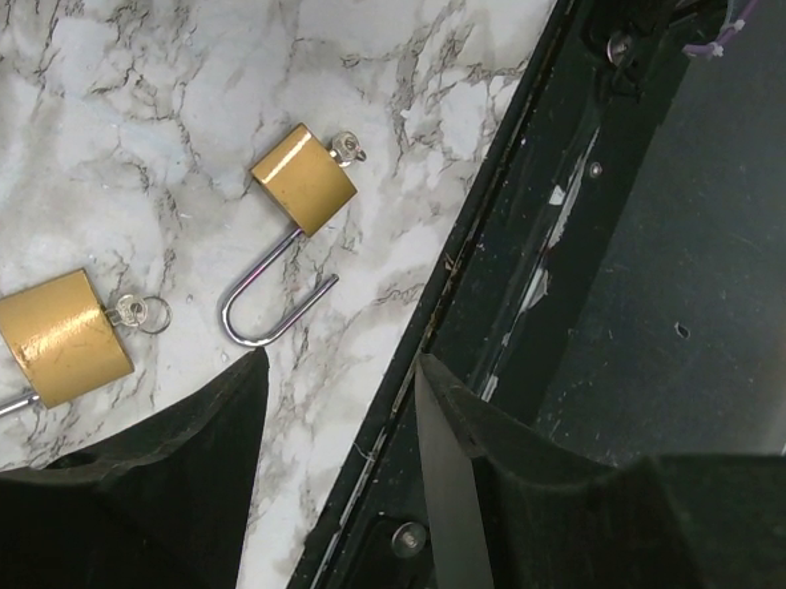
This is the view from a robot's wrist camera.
does the gripper need to shift left to line up with the brass padlock @ column 55, row 325

Yes.

How far is it, along the gripper's heading, from the fingertips to the brass padlock @ column 55, row 325? Reply in plain English.

The fingertips would come level with the brass padlock @ column 55, row 325 after a forward move of 9.0 centimeters.

